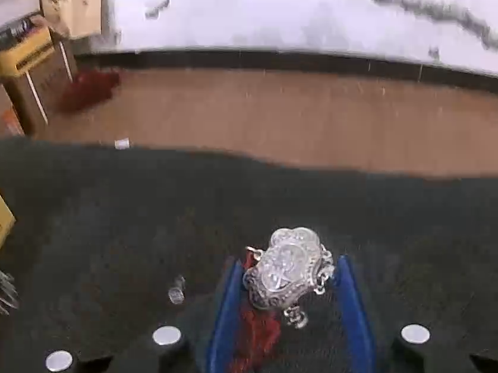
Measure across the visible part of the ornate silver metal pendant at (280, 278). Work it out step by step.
True size: about 3.2 cm
Opposite edges: (265, 309), (307, 228)
Apparent size = sqrt((307 - 265)^2 + (309 - 228)^2) = 91 px
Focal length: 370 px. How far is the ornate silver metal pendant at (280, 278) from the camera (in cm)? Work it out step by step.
Distance = focal length * true size / apparent size = 370 * 3.2 / 91 = 13.0 cm
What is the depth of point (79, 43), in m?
1.547
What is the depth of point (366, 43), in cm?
142.9
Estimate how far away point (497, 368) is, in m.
0.068
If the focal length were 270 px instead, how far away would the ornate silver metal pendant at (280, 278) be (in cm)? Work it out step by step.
Distance = focal length * true size / apparent size = 270 * 3.2 / 91 = 9.5 cm
